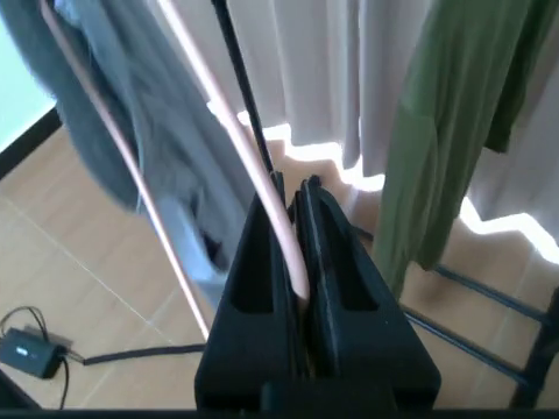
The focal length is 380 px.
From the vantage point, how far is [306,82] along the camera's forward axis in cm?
101.4

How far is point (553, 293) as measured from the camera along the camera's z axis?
35.32 inches

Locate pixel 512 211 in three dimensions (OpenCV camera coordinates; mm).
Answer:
(603, 4, 1000)

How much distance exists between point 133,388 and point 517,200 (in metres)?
1.074

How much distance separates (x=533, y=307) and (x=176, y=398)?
0.868 m

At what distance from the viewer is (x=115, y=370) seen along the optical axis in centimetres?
96.2

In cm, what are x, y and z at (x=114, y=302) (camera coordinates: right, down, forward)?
(-47.2, 26.4, 106.2)

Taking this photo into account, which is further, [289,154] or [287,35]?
[289,154]

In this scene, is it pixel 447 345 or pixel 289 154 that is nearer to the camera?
pixel 447 345

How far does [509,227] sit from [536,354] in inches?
12.50

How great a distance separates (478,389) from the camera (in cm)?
82.9

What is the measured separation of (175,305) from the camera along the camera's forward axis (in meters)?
1.029

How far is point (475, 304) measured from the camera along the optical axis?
36.63 inches

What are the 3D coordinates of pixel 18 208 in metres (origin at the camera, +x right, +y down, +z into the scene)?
(-0.938, -0.002, 1.313)

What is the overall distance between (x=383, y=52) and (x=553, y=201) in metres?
0.545

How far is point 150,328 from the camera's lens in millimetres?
1005

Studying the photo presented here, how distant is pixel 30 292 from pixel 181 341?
53.7cm

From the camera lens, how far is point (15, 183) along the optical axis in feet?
4.539

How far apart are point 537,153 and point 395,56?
371 millimetres

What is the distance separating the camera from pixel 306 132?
1.178m
